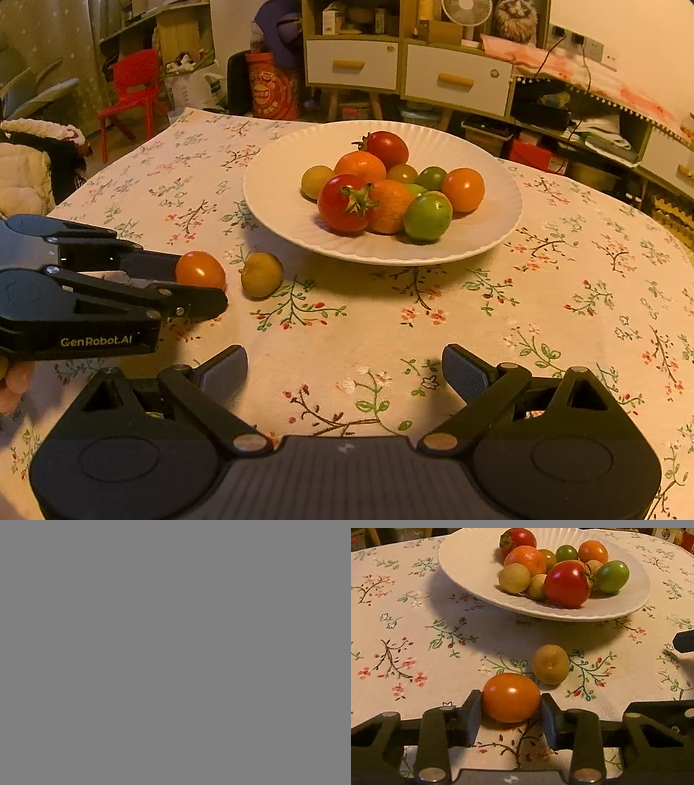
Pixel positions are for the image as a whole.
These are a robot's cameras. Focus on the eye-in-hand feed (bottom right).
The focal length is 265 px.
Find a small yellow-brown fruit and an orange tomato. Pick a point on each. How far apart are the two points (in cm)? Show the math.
Small yellow-brown fruit: at (550, 664), depth: about 17.2 cm
Orange tomato: at (512, 697), depth: about 13.9 cm
Offset across the image: about 2.9 cm
Depth offset = 17.2 - 13.9 = 3.3 cm
Distance = sqrt(offset across the image^2 + depth offset^2) = sqrt(2.9^2 + 3.3^2) = 4.4 cm
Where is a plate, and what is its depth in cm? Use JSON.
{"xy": [469, 565], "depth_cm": 24.5}
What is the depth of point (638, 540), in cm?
42.8
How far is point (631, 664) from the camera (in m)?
0.196
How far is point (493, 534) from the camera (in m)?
0.297
